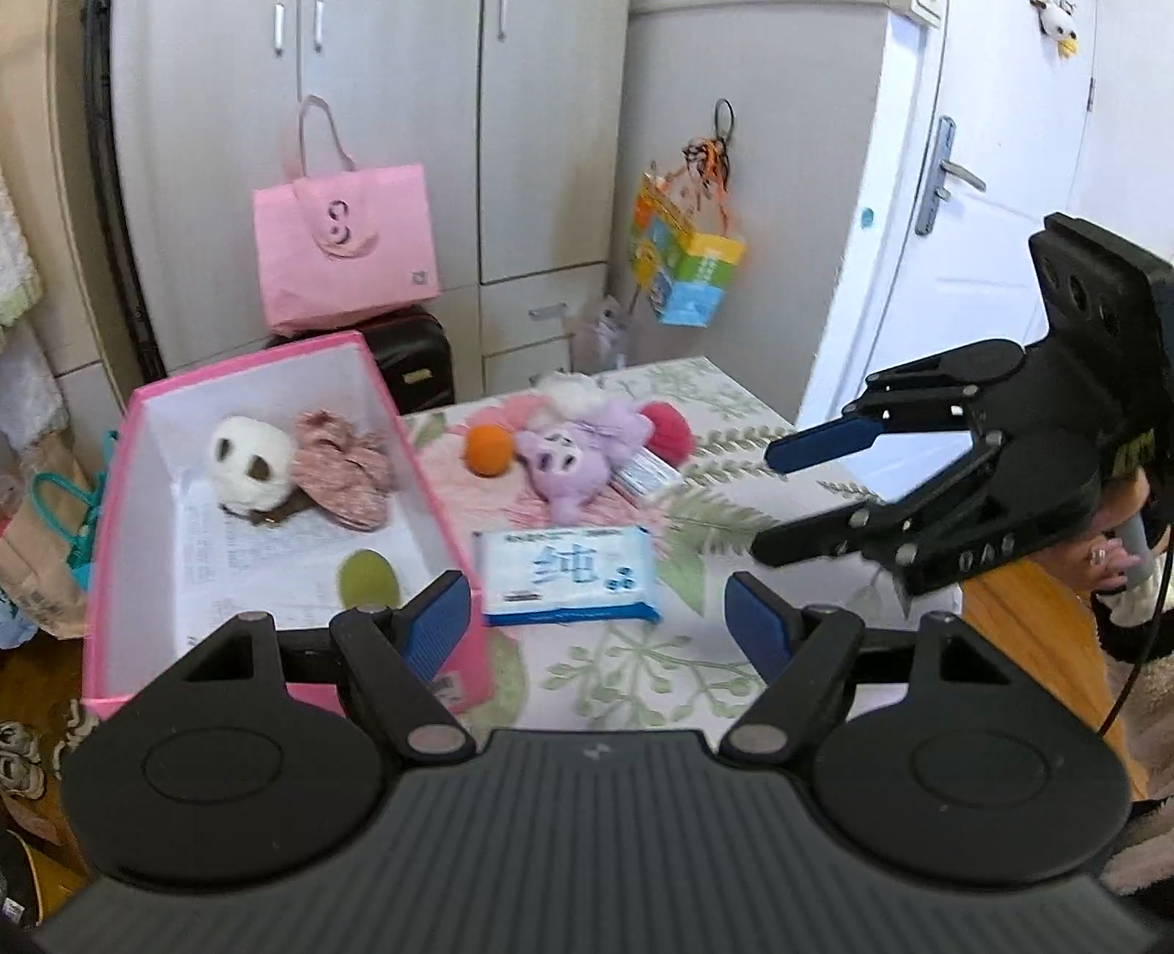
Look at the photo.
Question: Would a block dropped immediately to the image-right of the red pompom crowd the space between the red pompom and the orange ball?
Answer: No

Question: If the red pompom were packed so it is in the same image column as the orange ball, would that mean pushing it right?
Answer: No

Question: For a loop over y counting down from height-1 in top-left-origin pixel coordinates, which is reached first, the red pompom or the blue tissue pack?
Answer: The blue tissue pack

